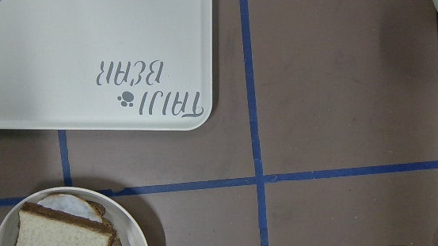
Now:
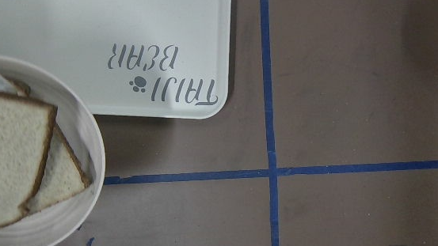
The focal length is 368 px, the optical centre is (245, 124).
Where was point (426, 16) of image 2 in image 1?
[402, 22]
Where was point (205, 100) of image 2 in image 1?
[191, 111]
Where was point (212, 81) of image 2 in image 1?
[197, 93]
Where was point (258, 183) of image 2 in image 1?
[246, 190]
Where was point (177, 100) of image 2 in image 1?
[164, 113]
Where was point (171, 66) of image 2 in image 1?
[157, 81]
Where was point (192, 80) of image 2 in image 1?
[177, 93]
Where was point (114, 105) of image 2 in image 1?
[103, 120]
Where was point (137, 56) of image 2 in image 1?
[124, 72]
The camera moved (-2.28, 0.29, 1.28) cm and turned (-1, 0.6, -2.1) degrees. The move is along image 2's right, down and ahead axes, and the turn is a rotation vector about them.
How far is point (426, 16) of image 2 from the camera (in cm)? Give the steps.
In image 1: (402, 22)
Lens distortion: small
Without the rotation = (402, 22) rotated by (1, -0.6, 2.1) degrees = (402, 21)
Parallax in x = 402 - 426 = -24 px
Pixels from centre = 402 - 245 = 157 px
Depth = (focal length · move right - pixels from centre · move ahead) / parallax = (368 · (-2.28) - 157 · 1.28) / (-24) = (-839.04 - 200.96) / (-24) = -1040 / (-24) = 43.3 cm
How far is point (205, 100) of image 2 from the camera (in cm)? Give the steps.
In image 1: (191, 111)
Lens distortion: small
Without the rotation = (191, 111) rotated by (1, -0.6, 2.1) degrees = (188, 102)
Parallax in x = 188 - 205 = -17 px
Pixels from centre = 188 - 245 = -57 px
Depth = (focal length · move right - pixels from centre · move ahead) / parallax = (368 · (-2.28) - (-57) · 1.28) / (-17) = (-839.04 - (-72.96)) / (-17) = -766.08 / (-17) = 45.1 cm
